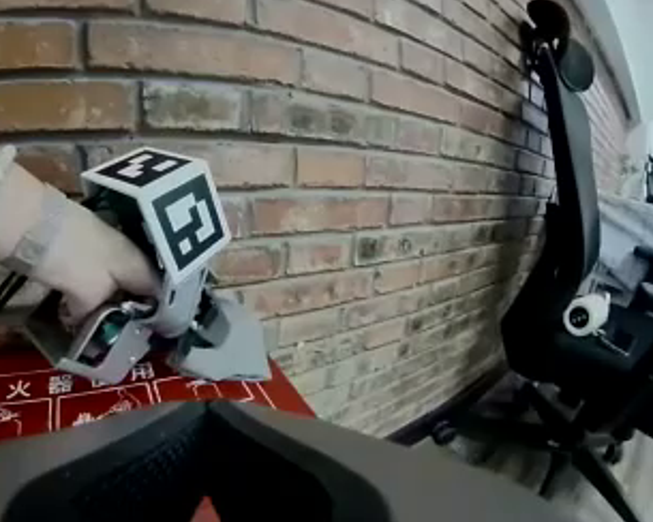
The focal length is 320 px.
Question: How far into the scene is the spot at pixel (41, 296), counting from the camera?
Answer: approx. 0.243 meters

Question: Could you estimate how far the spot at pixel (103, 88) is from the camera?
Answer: approx. 0.228 meters

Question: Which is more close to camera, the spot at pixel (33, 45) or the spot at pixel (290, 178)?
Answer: the spot at pixel (33, 45)

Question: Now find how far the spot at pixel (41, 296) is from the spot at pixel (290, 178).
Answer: approx. 0.318 meters

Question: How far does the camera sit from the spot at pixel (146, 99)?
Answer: approx. 0.259 meters

